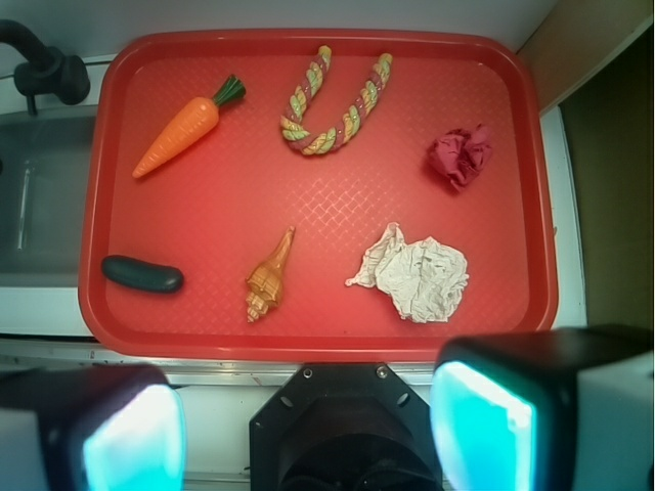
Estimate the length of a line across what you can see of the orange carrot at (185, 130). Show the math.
Actual span ≈ 12.2 cm
Edge pixels: (138, 178), (238, 78)
Span in pixels = √((238 - 138)² + (178 - 78)²) = 141 px
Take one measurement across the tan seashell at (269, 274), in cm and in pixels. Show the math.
Actual span ≈ 2.4 cm
Edge pixels: (253, 271), (283, 277)
Span in pixels = √((283 - 253)² + (277 - 271)²) = 31 px
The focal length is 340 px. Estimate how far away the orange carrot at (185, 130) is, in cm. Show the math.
Distance from the camera = focal length × actual span / span in pixels = 340 × 12.2 / 141 = 29.4 cm
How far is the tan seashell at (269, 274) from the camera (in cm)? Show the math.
Distance from the camera = focal length × actual span / span in pixels = 340 × 2.4 / 31 = 26.3 cm
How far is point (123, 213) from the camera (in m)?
0.294
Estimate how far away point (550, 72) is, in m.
0.281
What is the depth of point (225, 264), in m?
0.288
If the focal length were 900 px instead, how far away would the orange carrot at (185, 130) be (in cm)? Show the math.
Distance from the camera = focal length × actual span / span in pixels = 900 × 12.2 / 141 = 77.9 cm
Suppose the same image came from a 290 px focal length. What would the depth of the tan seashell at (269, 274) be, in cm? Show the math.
Distance from the camera = focal length × actual span / span in pixels = 290 × 2.4 / 31 = 22.5 cm
